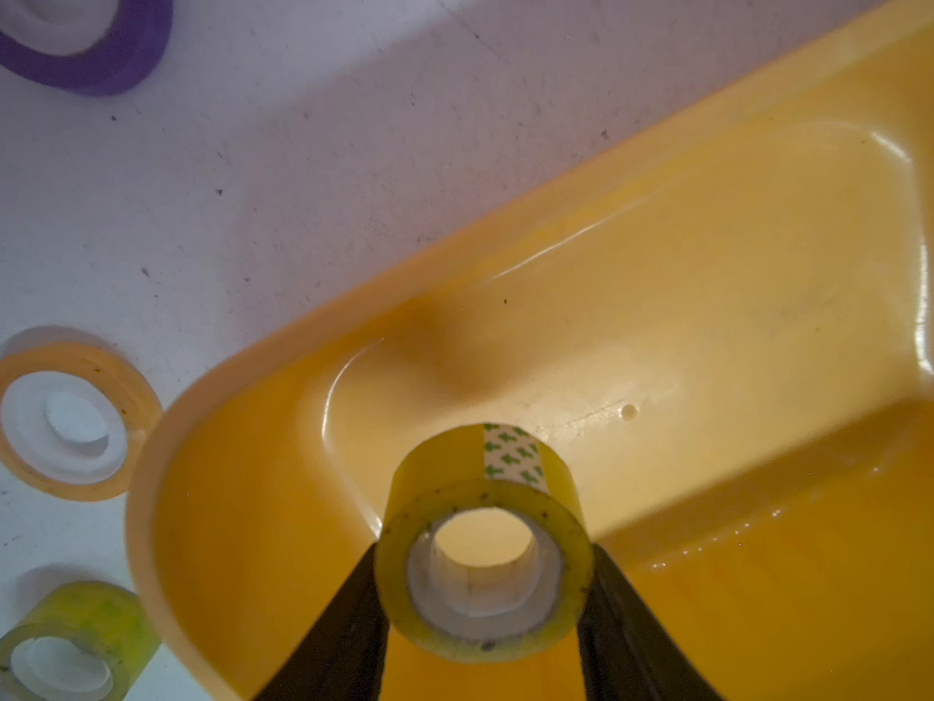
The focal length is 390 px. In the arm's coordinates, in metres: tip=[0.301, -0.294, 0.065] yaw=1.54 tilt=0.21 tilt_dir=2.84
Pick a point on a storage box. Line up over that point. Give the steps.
Storage box: pixel (708, 304)
Going straight down, the gripper lands at: (480, 554)
Offset right in the picture: about 0.081 m
Offset up in the picture: about 0.051 m
Picture right, in the arm's axes = (cos(yaw), sin(yaw)) = (cos(1.54), sin(1.54)) = (0.031, 1.000)
Picture up, in the arm's axes = (-sin(yaw), cos(yaw)) = (-1.000, 0.031)
Move = offset right * picture right + offset up * picture up = 0.081 * (0.031, 1.000) + 0.051 * (-1.000, 0.031) = (-0.048, 0.083) m
Target = tip + move = (0.301, -0.294) + (-0.048, 0.083) = (0.253, -0.211) m
Length of the move = sqrt((-0.048)^2 + 0.083^2) = 0.096 m
Lined up already (within 0.02 m)? 0.096 >= 0.02, so no
